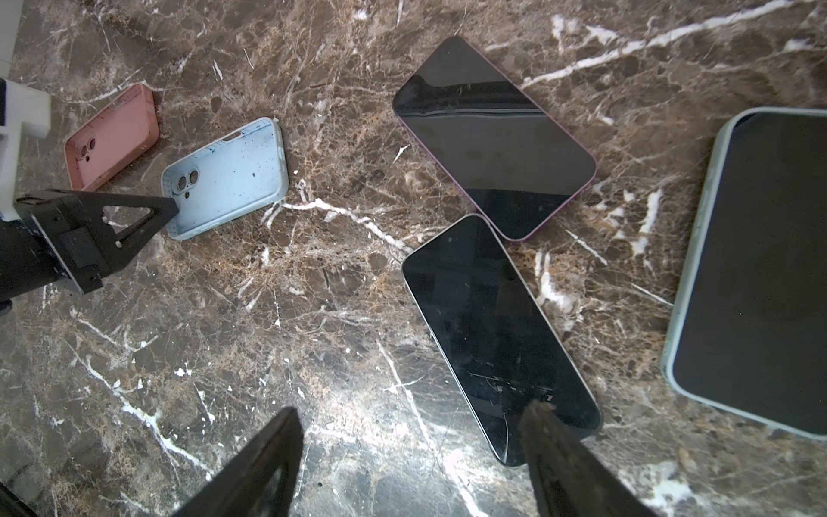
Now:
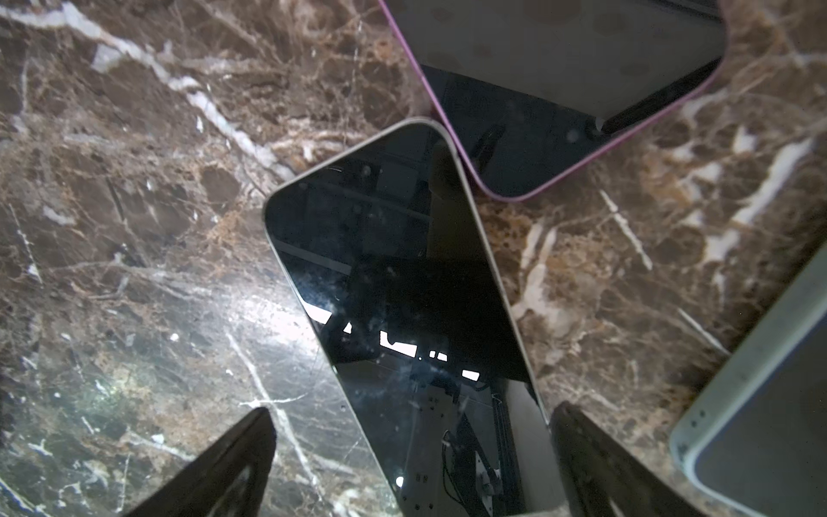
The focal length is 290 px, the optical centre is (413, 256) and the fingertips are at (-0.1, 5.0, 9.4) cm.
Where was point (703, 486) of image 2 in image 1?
[688, 394]
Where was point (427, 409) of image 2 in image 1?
[499, 367]
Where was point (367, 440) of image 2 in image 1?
[466, 399]
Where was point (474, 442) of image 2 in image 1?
[533, 386]
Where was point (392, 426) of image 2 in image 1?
[478, 382]
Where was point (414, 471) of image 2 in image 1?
[497, 417]
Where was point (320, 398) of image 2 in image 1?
[432, 377]
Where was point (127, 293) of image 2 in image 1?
[324, 327]
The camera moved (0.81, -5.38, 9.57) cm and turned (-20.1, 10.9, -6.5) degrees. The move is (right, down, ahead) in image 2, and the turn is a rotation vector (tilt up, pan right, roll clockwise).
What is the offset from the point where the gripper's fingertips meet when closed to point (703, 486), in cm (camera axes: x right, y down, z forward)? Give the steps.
In image 1: (688, 394)
Lens distortion: small
Corrected for the turn = (688, 394) rotated by (20.1, -10.9, 6.5) degrees = (571, 294)
Disparity in y = 294 - 486 = -192 px
Pixels from centre = 294 - 256 = 38 px
Depth = (focal length * move down - pixels from centre * move ahead) / disparity = (290 * (-5.38) - 38 * 9.57) / (-192) = (-1560.2 - 363.66) / (-192) = -1923.86 / (-192) = 10.0 cm
Right of the camera ≈ 10.1 cm
Down from the camera ≈ 7.5 cm
From the fingertips = (right, down, depth) - fingertips = (10.1, 7.5, 10.0) - (-0.1, 5.0, 9.4) = (10.2, 2.5, 0.6) cm
Would the fingertips close on that exact spot? no
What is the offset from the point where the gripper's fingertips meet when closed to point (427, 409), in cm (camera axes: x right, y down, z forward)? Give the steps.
In image 1: (499, 367)
Lens distortion: small
Corrected for the turn = (499, 367) rotated by (20.1, -10.9, 6.5) degrees = (431, 263)
Disparity in y = 263 - 409 = -146 px
Pixels from centre = 263 - 256 = 7 px
Depth = (focal length * move down - pixels from centre * move ahead) / disparity = (290 * (-5.38) - 7 * 9.57) / (-146) = (-1560.2 - 66.99) / (-146) = -1627.19 / (-146) = 11.1 cm
Right of the camera ≈ 0.5 cm
Down from the camera ≈ 5.5 cm
From the fingertips = (right, down, depth) - fingertips = (0.5, 5.5, 11.1) - (-0.1, 5.0, 9.4) = (0.6, 0.5, 1.7) cm
Would the fingertips close on that exact spot? maybe
